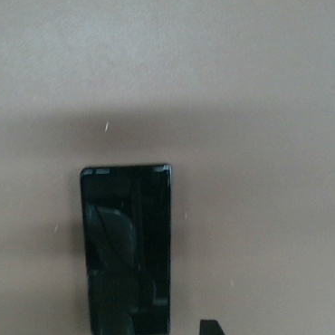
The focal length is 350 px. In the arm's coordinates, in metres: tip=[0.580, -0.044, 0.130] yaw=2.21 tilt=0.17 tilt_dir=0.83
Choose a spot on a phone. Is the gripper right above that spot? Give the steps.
Phone: pixel (126, 249)
Spot straight below the gripper: (102, 232)
Offset right in the image ≈ 0.019 m
Offset up in the image ≈ -0.015 m
Image right, in the arm's axes = (cos(yaw), sin(yaw)) = (cos(2.21), sin(2.21)) = (-0.597, 0.803)
Image up, in the arm's axes = (-sin(yaw), cos(yaw)) = (-0.803, -0.597)
Move = offset right × image right + offset up × image up = 0.019 × (-0.597, 0.803) + (-0.015) × (-0.803, -0.597) = (0.001, 0.024) m
Target = tip + move = (0.580, -0.044) + (0.001, 0.024) = (0.581, -0.020) m
Distance to move = √(0.001² + 0.024²) = 0.024 m
Lined up (within 0.02 m)? 0.024 ≥ 0.02, so no
